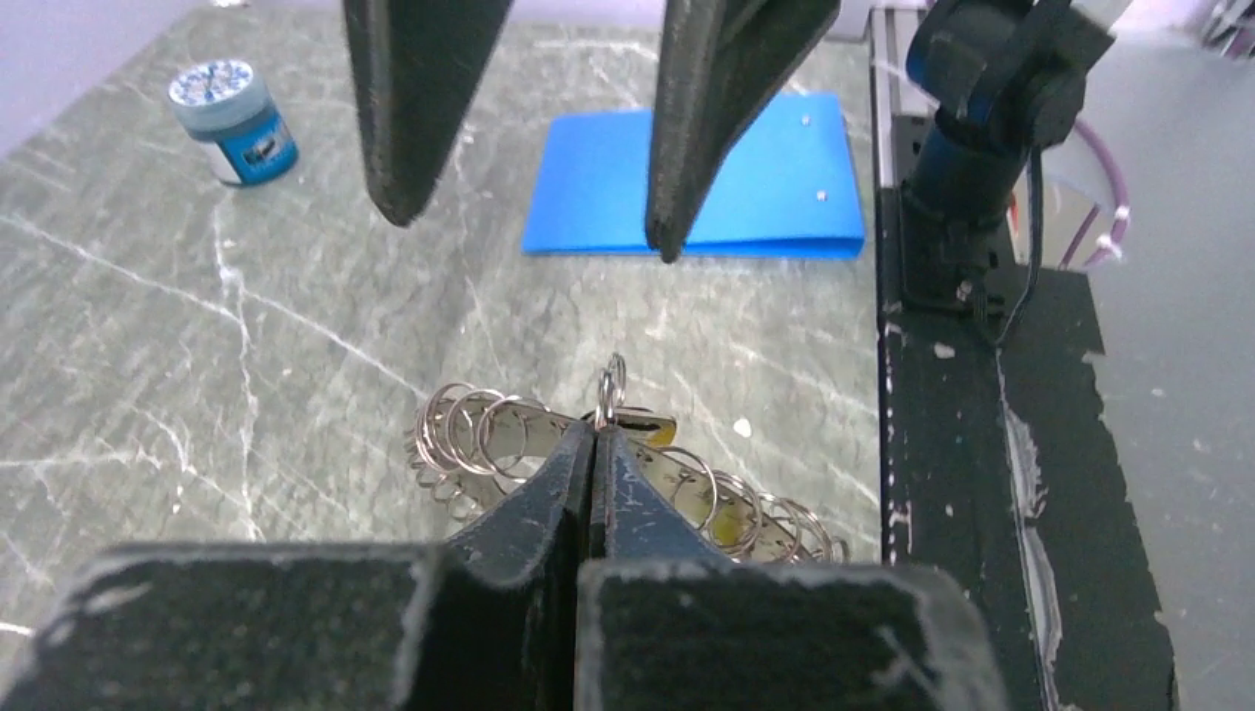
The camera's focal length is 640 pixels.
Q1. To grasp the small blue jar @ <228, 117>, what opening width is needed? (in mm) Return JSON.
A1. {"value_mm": 60}

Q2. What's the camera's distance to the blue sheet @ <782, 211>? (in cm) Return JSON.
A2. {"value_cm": 43}

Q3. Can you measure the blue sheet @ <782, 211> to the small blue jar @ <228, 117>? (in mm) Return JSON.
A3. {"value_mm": 396}

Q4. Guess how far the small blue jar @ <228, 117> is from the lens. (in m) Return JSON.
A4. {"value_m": 0.45}

